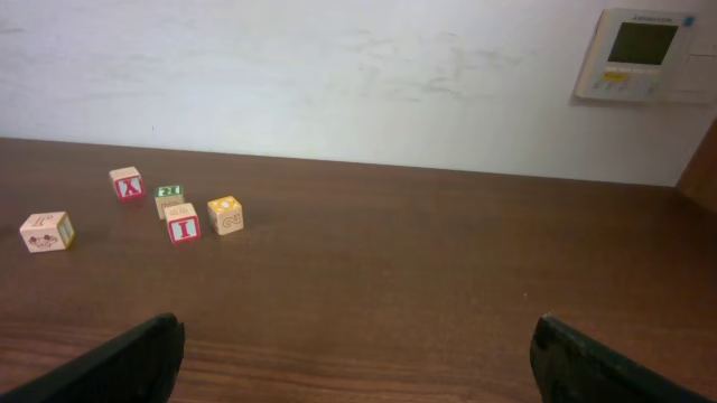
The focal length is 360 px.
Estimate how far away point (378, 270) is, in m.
0.386
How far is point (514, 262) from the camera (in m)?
0.414
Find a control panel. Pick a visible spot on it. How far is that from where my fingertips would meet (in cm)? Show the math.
Where the fingertips would meet: pixel (354, 333), depth ≈ 9.5 cm
Control panel: pixel (639, 54), depth ≈ 53.4 cm
Ahead = object depth - fingertip depth = 53.4 - 9.5 = 43.9 cm
Right of the fingertips ≈ 42.1 cm
Down from the fingertips ≈ -25.1 cm
Straight-line distance = sqrt(ahead^2 + right^2 + down^2) = sqrt(43.9^2 + 42.1^2 + (-25.1)^2) = 65.8 cm
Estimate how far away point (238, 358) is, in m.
0.280
